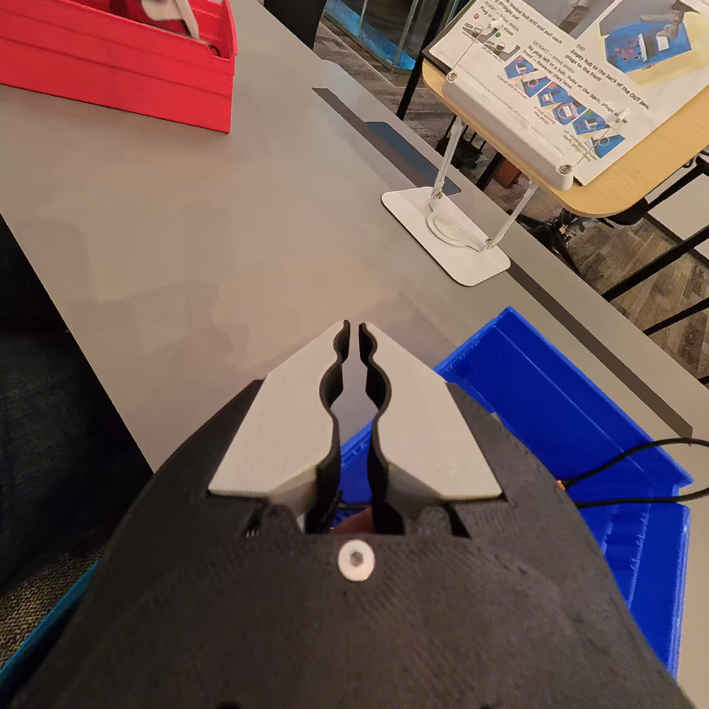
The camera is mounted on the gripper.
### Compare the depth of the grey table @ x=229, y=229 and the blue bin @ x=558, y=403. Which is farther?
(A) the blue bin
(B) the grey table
(B)

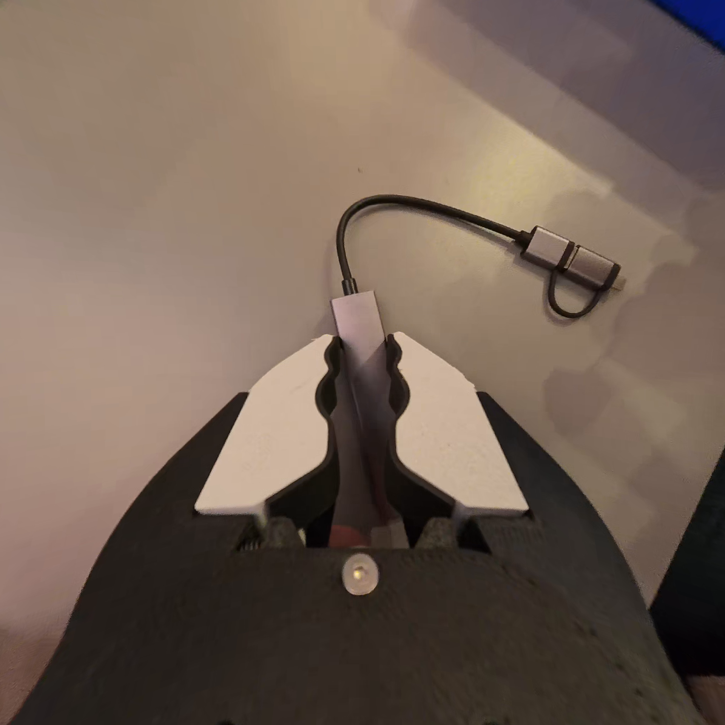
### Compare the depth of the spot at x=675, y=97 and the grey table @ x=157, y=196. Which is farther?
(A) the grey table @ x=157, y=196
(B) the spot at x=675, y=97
(B)

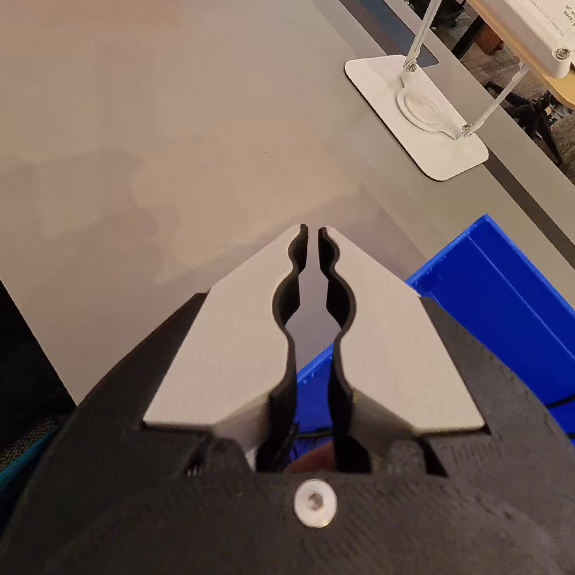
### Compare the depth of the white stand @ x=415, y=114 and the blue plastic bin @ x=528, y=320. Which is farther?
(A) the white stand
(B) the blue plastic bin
(A)

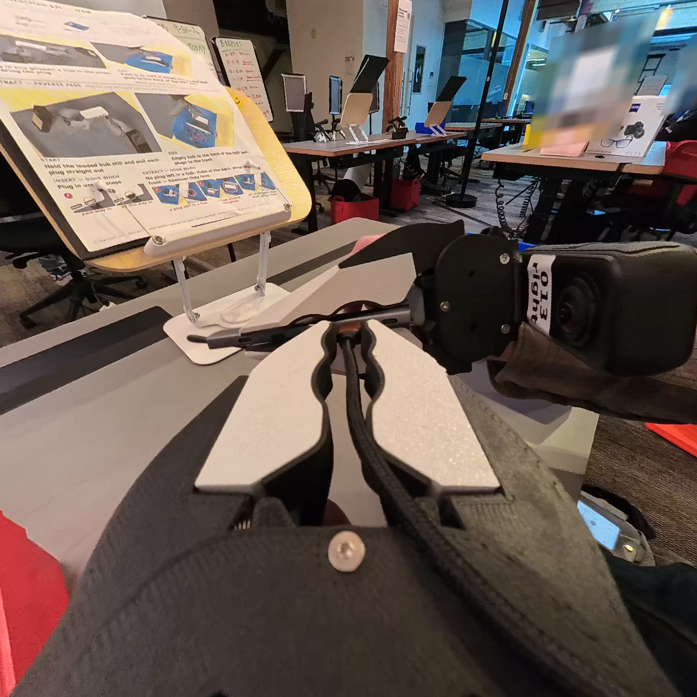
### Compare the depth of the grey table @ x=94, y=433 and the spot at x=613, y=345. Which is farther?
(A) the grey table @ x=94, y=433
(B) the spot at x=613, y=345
(A)

